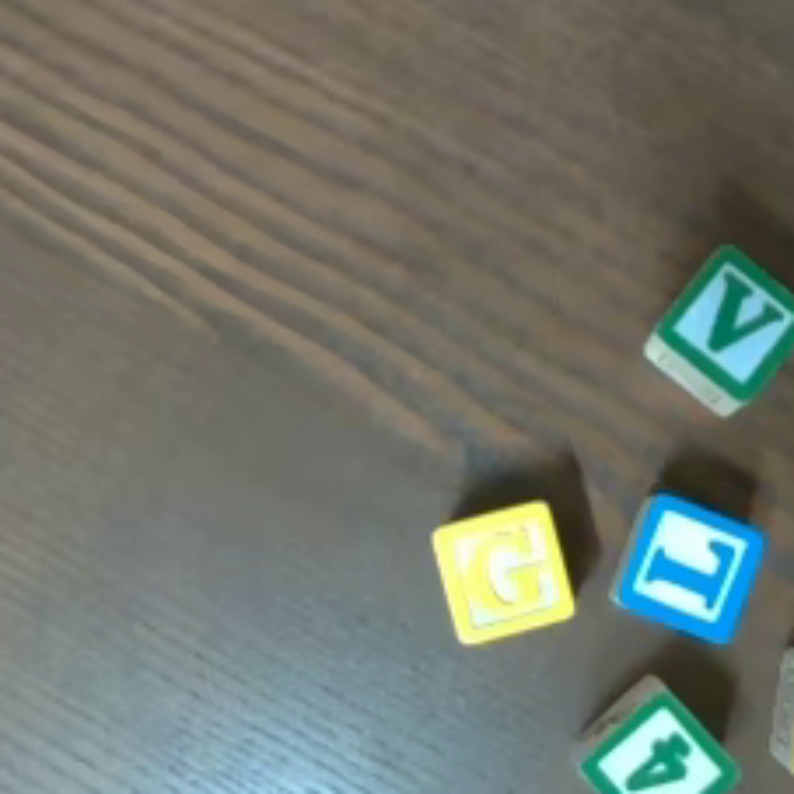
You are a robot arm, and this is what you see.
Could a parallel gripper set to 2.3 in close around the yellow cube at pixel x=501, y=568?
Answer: yes
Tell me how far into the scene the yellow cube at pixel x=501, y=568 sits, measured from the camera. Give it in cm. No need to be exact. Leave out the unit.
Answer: 28
